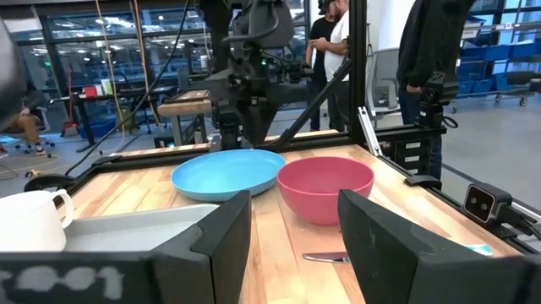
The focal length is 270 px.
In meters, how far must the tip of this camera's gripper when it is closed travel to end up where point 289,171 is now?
0.37

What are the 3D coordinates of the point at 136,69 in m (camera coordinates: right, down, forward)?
(-1.883, -1.177, 3.756)

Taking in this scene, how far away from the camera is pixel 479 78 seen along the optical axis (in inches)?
161.65

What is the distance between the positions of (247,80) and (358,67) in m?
0.46

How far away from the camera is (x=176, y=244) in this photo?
0.06 meters

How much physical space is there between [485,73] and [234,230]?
529.4 cm

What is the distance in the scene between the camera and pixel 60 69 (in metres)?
3.77

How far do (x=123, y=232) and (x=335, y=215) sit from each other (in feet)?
1.11

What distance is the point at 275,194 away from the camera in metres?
0.56

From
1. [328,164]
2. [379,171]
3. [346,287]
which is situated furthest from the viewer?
[379,171]

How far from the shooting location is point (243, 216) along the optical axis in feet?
0.28

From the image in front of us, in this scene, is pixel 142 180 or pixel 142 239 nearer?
pixel 142 239

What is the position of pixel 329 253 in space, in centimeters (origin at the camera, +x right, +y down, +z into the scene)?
(7.7, 13.5, 37.3)

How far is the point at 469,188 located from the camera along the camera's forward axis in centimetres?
41.9

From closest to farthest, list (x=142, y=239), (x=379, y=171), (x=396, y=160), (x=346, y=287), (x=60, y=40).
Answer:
(x=346, y=287), (x=142, y=239), (x=379, y=171), (x=396, y=160), (x=60, y=40)

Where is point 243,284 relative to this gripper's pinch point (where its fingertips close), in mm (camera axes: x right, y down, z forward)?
(-45, 139, 223)

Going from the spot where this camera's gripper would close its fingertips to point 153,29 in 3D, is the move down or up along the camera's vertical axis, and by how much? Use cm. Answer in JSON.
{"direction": "up", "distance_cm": 173.3}

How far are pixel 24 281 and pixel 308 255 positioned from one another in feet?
1.21

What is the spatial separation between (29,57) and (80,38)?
78.2 cm

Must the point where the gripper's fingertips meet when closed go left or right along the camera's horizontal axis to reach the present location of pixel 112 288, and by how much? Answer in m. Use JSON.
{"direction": "left", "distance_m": 0.032}

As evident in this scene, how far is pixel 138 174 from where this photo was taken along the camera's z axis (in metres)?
0.71

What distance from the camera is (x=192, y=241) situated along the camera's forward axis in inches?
2.56

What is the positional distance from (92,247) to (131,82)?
13.024 feet

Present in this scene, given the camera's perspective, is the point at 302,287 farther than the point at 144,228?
No

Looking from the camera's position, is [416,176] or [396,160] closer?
[416,176]

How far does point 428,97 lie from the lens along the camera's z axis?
83.1cm

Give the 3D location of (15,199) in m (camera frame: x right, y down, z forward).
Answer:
(-0.367, 0.064, 0.386)
